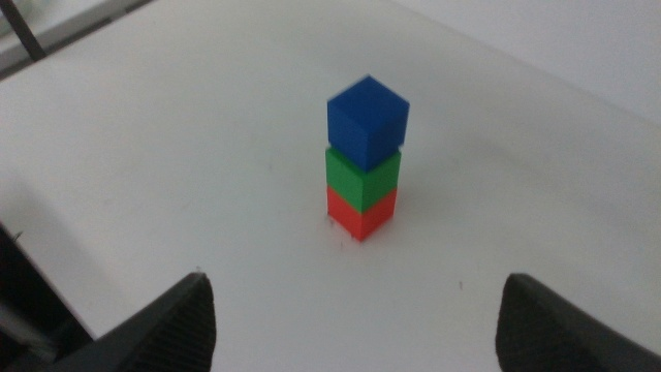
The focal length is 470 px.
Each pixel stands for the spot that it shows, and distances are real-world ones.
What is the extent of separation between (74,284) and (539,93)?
57.3 cm

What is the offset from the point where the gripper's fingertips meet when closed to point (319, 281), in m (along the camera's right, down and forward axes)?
(-0.017, 0.061, 0.331)

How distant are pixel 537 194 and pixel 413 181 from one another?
0.132 m

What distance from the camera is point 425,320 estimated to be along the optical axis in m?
0.425

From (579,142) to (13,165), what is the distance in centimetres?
65.8

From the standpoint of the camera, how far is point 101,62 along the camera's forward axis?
0.644m

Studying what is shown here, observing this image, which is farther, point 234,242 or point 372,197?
point 234,242

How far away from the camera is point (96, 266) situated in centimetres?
46.4

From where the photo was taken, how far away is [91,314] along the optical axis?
1.426 feet

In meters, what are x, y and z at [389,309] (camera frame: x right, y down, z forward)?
(0.055, 0.115, 0.432)

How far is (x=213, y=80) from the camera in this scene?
619mm

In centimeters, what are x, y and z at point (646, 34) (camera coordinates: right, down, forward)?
(34.0, -16.2, 50.4)

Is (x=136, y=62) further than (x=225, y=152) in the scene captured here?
Yes

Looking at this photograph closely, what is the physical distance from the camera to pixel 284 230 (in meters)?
0.482

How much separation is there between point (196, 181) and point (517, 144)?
0.372 meters

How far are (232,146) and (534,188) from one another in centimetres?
34.4

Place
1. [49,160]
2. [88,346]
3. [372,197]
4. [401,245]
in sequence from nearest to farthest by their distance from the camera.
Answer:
1. [88,346]
2. [372,197]
3. [401,245]
4. [49,160]

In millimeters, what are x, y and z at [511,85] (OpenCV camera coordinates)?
(234, -129, 607)

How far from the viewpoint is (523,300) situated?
105 millimetres

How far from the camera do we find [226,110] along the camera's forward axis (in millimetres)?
587

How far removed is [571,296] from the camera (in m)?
0.438

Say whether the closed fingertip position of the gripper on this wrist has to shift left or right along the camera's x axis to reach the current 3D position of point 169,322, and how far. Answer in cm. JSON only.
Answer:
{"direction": "left", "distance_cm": 3.7}

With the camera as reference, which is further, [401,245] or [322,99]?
[322,99]

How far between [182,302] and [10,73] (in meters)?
0.734

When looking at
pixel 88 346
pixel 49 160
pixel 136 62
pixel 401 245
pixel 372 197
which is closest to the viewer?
pixel 88 346

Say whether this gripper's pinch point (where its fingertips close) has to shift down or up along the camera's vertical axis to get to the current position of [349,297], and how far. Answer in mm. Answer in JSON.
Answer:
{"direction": "down", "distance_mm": 74}

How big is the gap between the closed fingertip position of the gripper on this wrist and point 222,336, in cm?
33.5
